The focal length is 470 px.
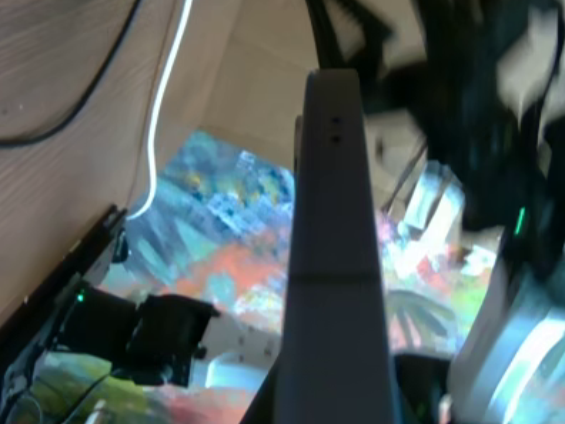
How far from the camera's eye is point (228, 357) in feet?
1.541

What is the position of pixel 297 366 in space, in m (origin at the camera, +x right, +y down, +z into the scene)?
(0.002, 0.022, 0.067)

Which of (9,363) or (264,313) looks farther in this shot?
(264,313)

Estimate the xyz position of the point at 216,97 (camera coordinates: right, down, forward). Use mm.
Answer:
(-129, -227, 939)

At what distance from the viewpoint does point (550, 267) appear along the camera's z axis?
28.7 cm

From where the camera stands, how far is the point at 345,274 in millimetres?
78

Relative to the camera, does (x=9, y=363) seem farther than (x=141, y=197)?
No

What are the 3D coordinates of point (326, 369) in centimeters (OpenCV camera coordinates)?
(0.6, 2.2, 6.6)

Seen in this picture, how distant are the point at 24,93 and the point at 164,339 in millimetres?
255

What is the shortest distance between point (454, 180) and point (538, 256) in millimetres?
78

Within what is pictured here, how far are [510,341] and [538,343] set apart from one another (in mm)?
21

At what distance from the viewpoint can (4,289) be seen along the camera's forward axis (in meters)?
0.405

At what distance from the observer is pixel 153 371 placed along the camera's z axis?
1.509 feet

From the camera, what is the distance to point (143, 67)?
490mm

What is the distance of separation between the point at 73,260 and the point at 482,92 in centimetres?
44.9

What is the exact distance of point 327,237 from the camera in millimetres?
84

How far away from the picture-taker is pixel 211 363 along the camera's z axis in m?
0.464

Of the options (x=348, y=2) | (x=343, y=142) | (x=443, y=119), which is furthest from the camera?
(x=348, y=2)

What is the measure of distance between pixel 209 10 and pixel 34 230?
1.255 feet

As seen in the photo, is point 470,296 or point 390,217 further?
point 470,296

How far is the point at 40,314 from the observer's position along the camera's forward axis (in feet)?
1.483

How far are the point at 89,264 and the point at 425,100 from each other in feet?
1.351

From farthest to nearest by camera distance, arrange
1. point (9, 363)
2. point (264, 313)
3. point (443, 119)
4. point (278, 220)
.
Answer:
point (264, 313) > point (278, 220) > point (9, 363) > point (443, 119)
